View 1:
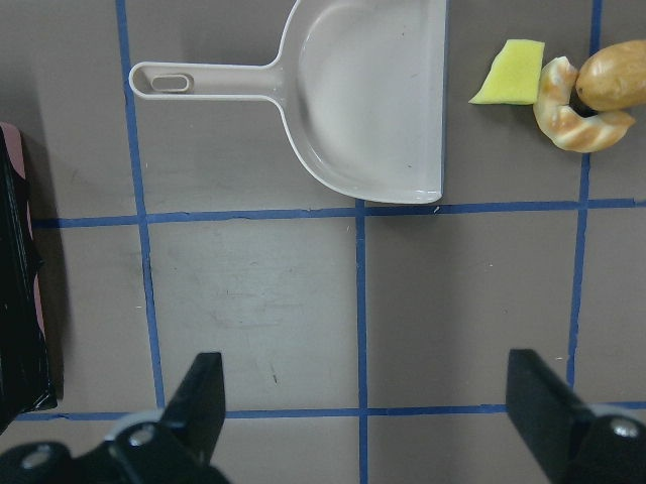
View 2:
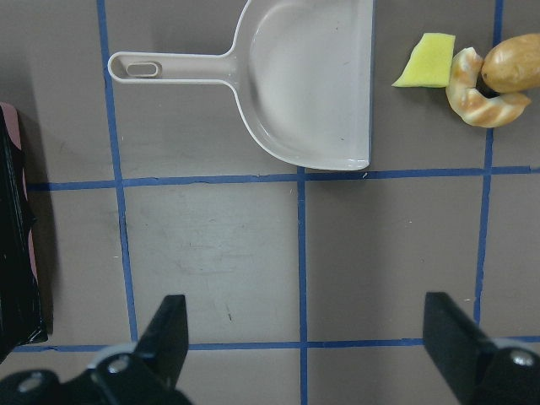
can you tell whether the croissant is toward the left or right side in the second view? right
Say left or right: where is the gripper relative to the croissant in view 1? left
